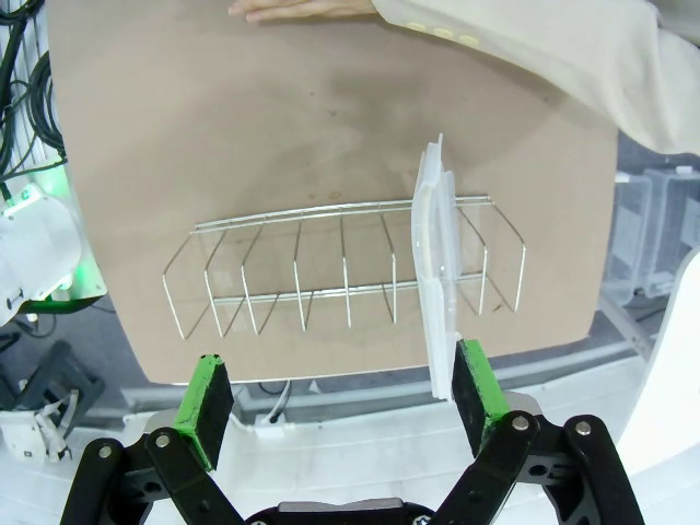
<question>Camera distance of pixel 114,34? Use centimeters. Just the number.</question>
<answer>29.3</answer>
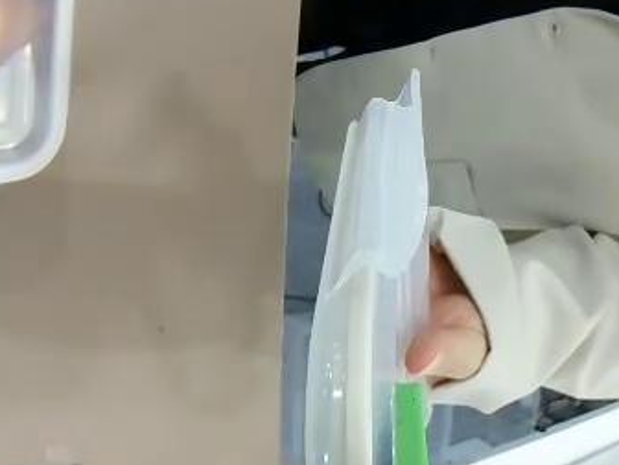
<question>Camera distance of pixel 168,174? Use centimeters. Just the number.</question>
<answer>44.0</answer>
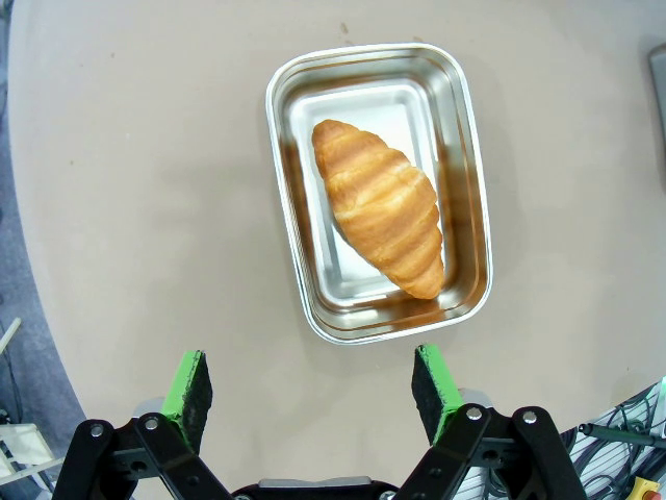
<question>Camera distance of the roll at 380,206? Use centimeters. Just the number.</question>
<answer>24.9</answer>
